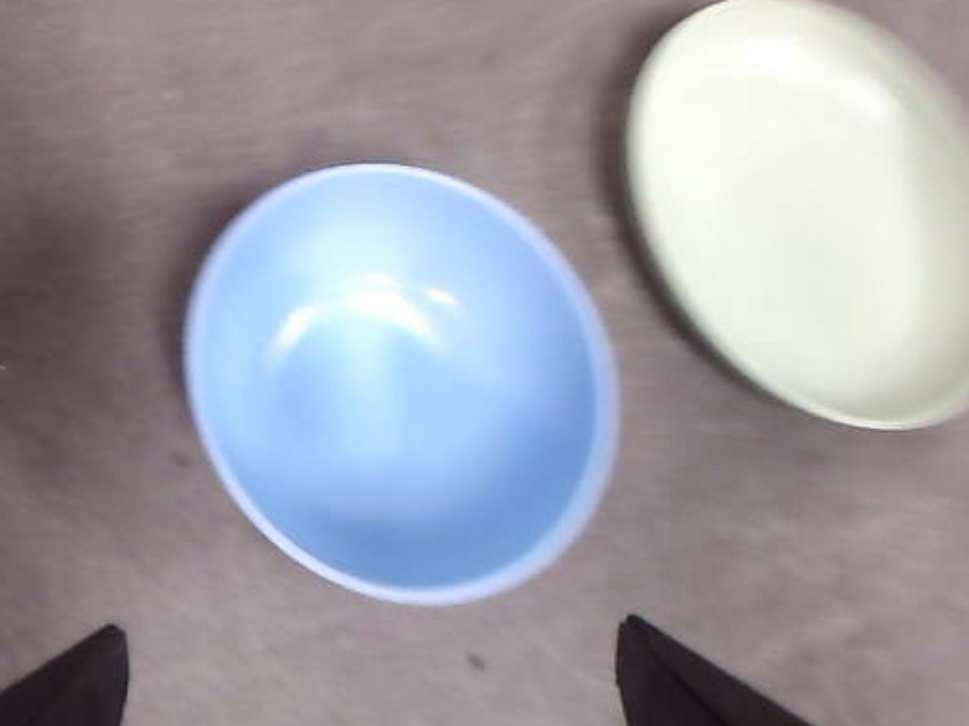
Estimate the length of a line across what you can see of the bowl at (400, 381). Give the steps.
True size ~ 13.6 cm
Opposite edges: (401, 167), (401, 603)
Size in the image = 603 - 167 = 436 px
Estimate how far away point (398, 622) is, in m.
0.305
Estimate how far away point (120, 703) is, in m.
0.122
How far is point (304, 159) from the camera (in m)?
0.332
